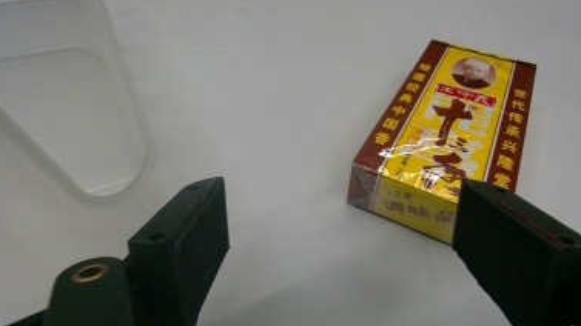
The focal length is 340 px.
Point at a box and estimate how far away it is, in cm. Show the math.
Position in the image: (446, 139)
Edges: (385, 111), (518, 165)
Span in the image = sqrt((518 - 385)^2 + (165 - 111)^2) = 144 px
Actual span ≈ 5.8 cm
Distance = focal length * actual span / span in the image = 340 * 5.8 / 144 = 13.7 cm
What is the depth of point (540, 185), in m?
0.15
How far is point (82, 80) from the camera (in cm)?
19.9
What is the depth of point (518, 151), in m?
0.14
